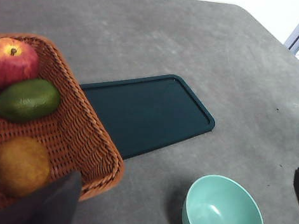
fingertips → the tray located at x=149, y=112 (millimetres): 428
